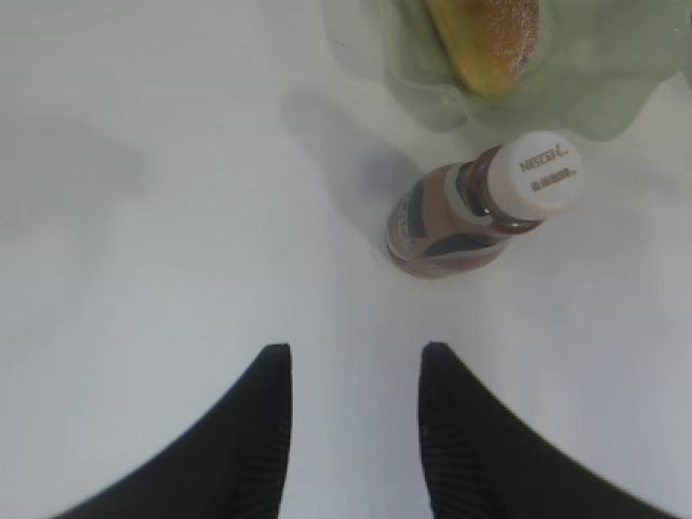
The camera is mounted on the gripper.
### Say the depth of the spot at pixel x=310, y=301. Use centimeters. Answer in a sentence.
The distance between the lens and the spot at pixel x=310, y=301 is 34.4 centimeters.

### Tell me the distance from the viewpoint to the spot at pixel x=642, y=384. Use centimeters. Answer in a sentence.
The camera sees the spot at pixel x=642, y=384 at a depth of 36.8 centimeters.

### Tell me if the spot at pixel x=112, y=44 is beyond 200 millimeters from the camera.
yes

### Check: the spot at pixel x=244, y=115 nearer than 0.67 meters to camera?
yes

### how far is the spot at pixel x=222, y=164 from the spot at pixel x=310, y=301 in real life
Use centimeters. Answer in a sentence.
The distance separating the spot at pixel x=310, y=301 and the spot at pixel x=222, y=164 is roughly 10.6 centimeters.

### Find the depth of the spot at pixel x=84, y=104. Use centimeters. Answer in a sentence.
Looking through the camera, the spot at pixel x=84, y=104 is about 34.2 centimeters away.

